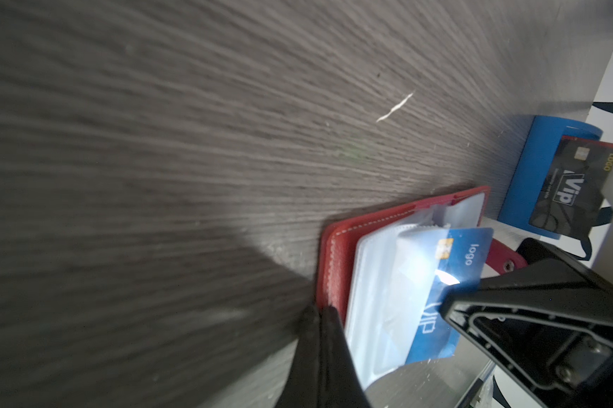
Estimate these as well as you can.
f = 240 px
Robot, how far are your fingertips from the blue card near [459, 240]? 78 mm.
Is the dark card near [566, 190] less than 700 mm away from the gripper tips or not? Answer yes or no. Yes.
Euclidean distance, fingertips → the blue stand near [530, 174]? 253 mm.
